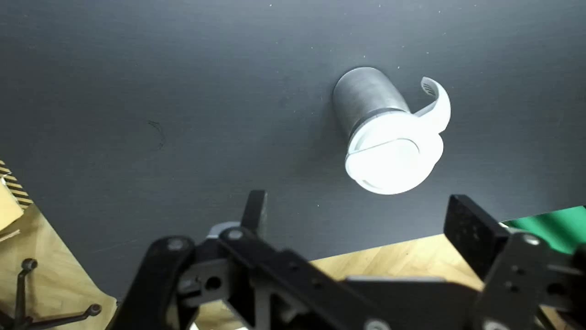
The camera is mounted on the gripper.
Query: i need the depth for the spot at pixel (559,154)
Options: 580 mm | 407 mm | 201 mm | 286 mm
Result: 580 mm
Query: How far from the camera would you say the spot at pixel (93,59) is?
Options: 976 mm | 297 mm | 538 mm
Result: 538 mm
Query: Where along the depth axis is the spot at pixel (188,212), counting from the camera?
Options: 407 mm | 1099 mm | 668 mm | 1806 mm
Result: 668 mm
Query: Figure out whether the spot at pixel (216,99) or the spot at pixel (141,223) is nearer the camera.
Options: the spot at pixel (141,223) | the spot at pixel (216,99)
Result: the spot at pixel (216,99)
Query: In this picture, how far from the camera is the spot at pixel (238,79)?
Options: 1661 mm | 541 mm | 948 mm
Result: 541 mm
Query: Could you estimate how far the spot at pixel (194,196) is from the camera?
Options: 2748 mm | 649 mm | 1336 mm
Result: 649 mm
